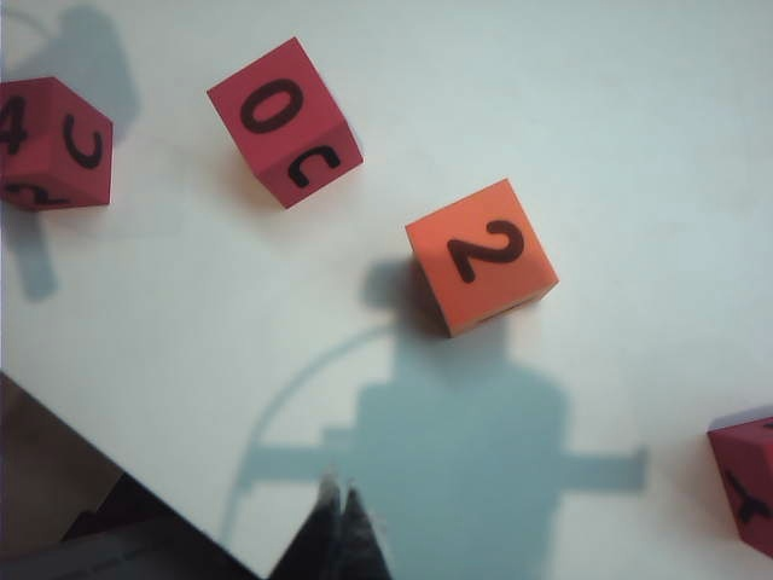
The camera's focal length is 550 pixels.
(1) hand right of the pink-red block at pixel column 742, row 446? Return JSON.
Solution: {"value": false}
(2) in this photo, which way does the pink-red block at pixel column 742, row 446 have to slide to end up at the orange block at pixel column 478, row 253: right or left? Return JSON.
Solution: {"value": "left"}
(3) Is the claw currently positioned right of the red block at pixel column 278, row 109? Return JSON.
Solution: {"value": true}
